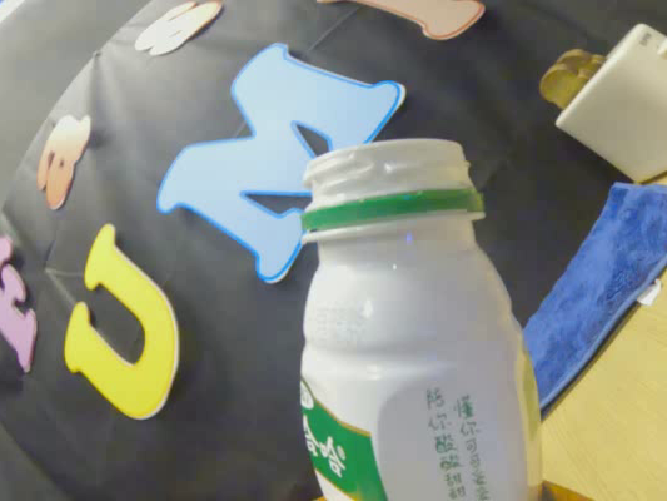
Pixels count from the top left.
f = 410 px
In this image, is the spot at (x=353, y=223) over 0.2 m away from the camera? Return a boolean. False
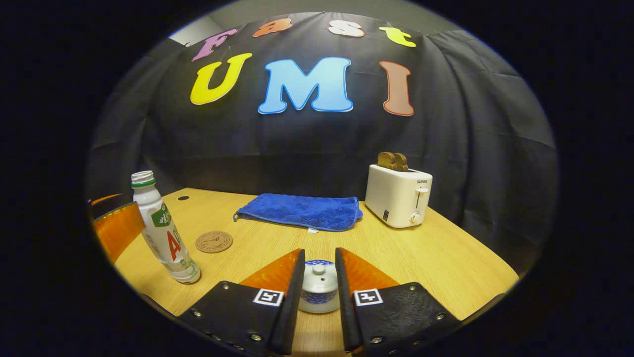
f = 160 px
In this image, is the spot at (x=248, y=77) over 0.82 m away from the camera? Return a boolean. False
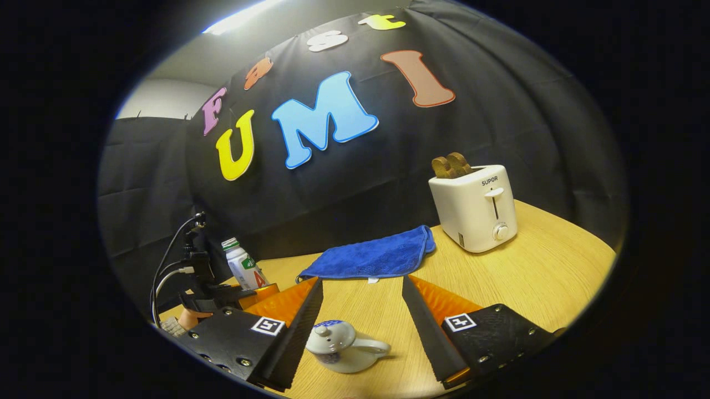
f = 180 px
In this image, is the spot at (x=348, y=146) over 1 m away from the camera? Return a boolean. False
